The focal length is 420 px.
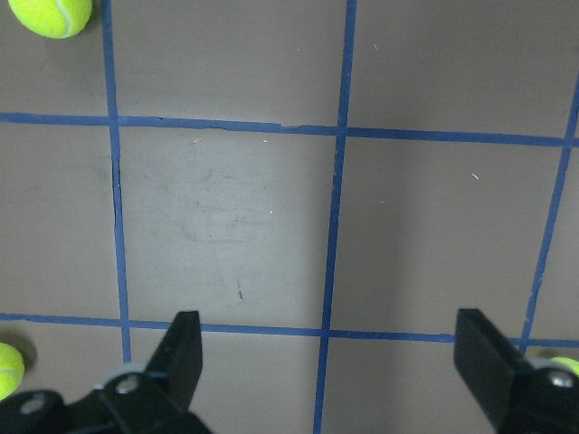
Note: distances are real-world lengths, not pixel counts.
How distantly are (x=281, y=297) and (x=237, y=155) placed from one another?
173mm

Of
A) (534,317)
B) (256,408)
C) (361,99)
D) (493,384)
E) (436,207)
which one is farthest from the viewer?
(256,408)

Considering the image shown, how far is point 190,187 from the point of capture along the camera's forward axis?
465 millimetres

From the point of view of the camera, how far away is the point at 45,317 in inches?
20.05

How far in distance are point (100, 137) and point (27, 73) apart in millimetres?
95

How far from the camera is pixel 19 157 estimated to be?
1.501ft

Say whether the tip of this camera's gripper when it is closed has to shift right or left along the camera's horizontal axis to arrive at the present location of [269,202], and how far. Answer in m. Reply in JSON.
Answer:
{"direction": "left", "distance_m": 0.042}

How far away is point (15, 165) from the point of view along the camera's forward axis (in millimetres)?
460

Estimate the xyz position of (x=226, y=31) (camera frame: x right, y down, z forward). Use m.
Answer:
(-0.070, -0.184, 0.422)

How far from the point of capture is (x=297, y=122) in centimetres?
44.5

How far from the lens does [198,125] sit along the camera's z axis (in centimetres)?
44.7

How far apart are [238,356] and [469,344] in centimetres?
42.9

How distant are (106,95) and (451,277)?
42.8 cm

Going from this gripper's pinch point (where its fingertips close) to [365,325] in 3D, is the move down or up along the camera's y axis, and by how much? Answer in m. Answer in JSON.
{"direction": "down", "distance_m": 0.094}

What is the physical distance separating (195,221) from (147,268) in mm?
83

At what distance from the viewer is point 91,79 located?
0.435 metres

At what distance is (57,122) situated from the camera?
44.7cm

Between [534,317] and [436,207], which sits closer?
[436,207]

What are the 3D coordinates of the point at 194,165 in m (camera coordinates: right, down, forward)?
(-0.111, -0.054, 0.458)

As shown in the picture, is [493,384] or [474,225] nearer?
[493,384]

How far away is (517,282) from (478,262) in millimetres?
54

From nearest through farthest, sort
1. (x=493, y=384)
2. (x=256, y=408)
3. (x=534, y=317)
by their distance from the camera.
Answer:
(x=493, y=384) → (x=534, y=317) → (x=256, y=408)

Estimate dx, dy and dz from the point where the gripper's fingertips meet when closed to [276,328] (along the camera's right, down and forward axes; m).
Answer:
(-0.036, 0.098, 0.351)

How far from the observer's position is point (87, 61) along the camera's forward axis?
430 mm

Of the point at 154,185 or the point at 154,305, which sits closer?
the point at 154,185

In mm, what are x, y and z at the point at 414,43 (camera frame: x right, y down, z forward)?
(118, -172, 423)

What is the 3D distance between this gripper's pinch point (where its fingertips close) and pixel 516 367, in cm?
6.8
